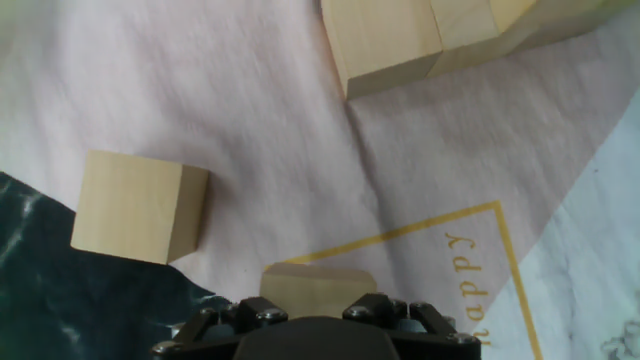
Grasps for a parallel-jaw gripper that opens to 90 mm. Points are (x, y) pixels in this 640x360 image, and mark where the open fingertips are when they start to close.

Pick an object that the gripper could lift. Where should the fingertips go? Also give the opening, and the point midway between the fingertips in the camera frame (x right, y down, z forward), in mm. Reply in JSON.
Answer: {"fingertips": [[129, 141], [168, 270]], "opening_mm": 89, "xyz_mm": [-115, 20, 298]}

